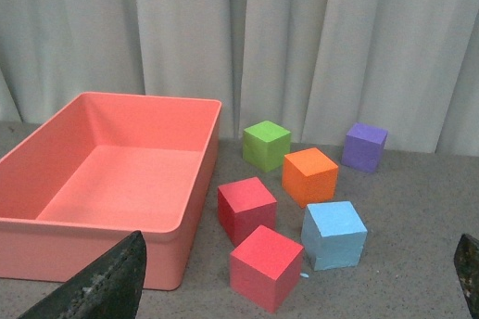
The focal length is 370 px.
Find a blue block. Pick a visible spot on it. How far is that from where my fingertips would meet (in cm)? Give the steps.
Where the fingertips would meet: pixel (295, 256), depth ≈ 10.2 cm
Blue block: pixel (335, 235), depth ≈ 42.9 cm
Ahead = object depth − fingertip depth = 42.9 − 10.2 = 32.7 cm
Right of the fingertips ≈ 7.5 cm
Down from the fingertips ≈ 4.5 cm
Straight-line distance = √(ahead² + right² + down²) = √(32.7² + 7.5² + 4.5²) = 33.8 cm
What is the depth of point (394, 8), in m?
0.598
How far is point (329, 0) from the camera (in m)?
0.584
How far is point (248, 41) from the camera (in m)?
0.617
